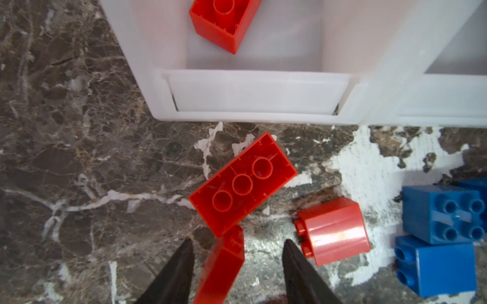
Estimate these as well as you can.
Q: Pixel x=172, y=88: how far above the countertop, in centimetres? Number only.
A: 4.2
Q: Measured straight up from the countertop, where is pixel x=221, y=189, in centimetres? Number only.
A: 2.0
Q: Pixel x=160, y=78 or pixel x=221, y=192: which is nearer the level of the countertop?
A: pixel x=221, y=192
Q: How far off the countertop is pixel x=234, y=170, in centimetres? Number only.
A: 2.0
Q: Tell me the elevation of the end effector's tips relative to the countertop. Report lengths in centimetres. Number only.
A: 3.7
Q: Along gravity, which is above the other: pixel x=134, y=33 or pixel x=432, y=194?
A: pixel x=134, y=33
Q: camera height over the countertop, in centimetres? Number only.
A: 13.1
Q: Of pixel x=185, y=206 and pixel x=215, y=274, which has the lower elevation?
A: pixel x=185, y=206
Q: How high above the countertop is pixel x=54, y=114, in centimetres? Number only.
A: 0.0
